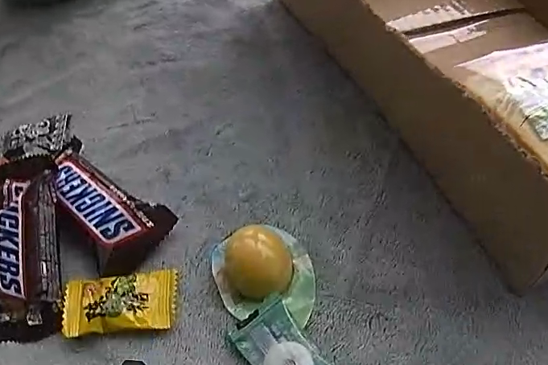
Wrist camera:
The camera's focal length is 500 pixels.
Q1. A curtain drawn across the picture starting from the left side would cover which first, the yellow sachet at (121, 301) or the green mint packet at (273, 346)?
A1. The yellow sachet.

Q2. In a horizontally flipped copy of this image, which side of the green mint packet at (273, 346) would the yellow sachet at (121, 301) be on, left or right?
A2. Right.

